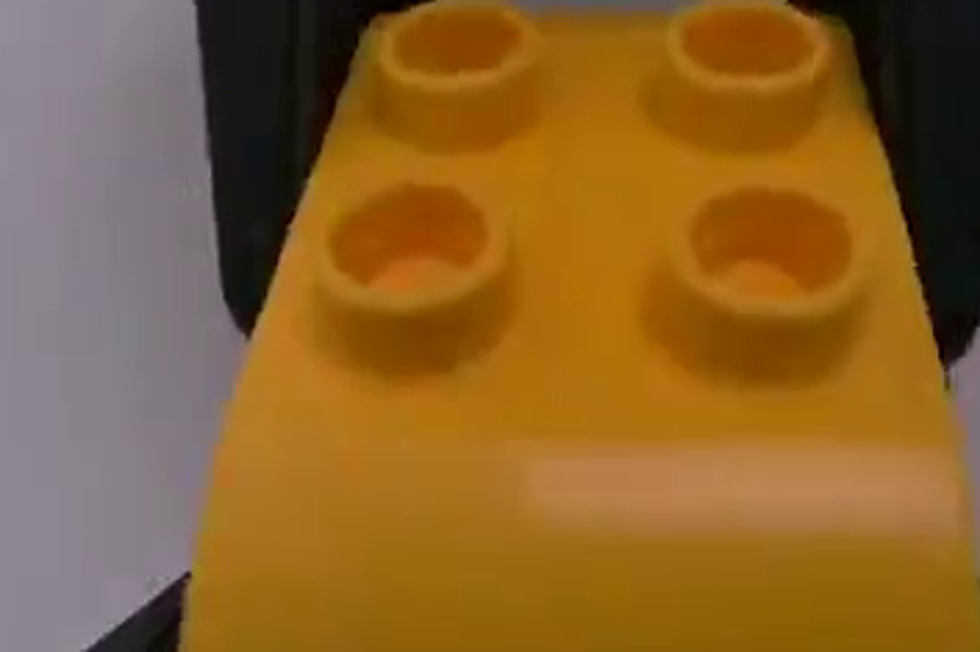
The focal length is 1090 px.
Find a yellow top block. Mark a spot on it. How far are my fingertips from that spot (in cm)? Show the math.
Where the fingertips would meet: pixel (576, 625), depth ≈ 9.5 cm
Yellow top block: pixel (587, 584), depth ≈ 4.5 cm
Forward = object depth − fingertip depth = 4.5 − 9.5 = -5.0 cm
Right of the fingertips ≈ 0.0 cm
Down from the fingertips ≈ -2.0 cm
Total distance = √(forward² + right² + down²) = √((-5.0)² + 0.0² + (-2.0)²) = 5.4 cm
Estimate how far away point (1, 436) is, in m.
0.12
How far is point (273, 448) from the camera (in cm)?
4.8
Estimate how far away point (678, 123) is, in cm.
6.4
